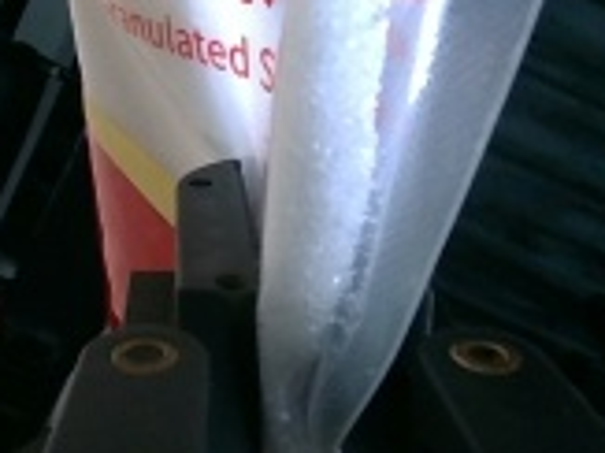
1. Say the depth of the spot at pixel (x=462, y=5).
7.4 cm
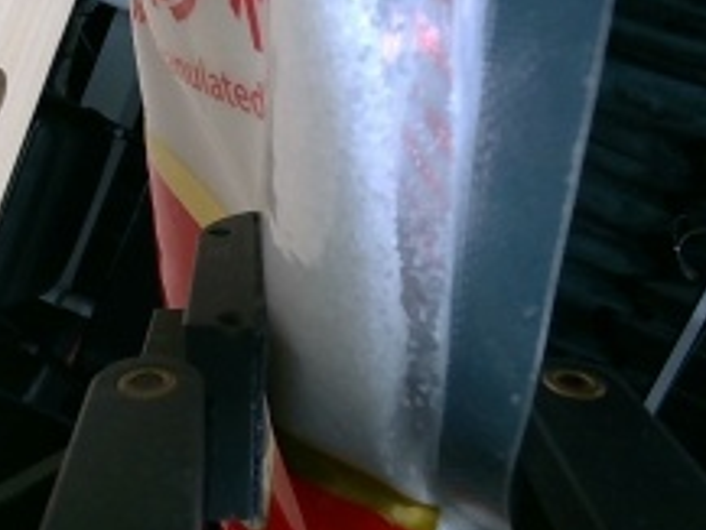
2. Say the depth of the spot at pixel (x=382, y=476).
8.1 cm
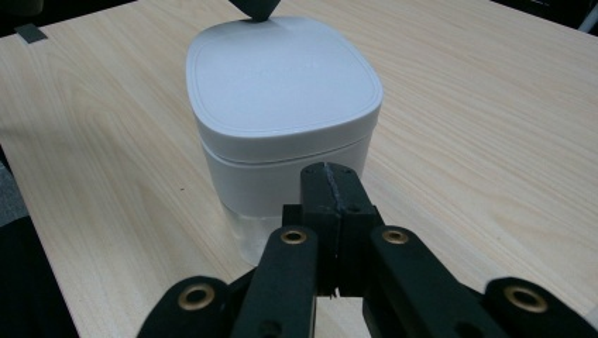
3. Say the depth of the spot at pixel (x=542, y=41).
37.6 cm
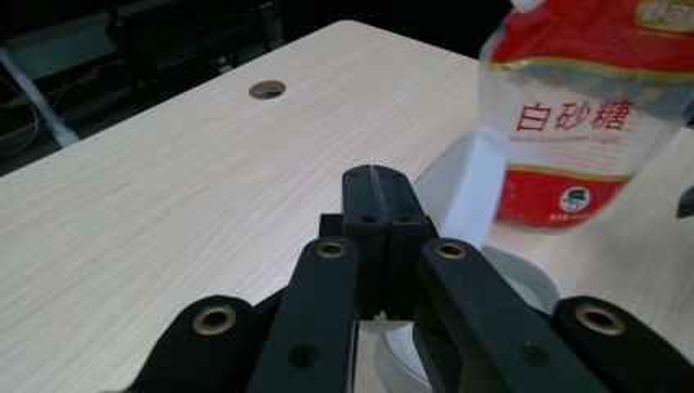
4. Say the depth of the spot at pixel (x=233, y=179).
36.0 cm
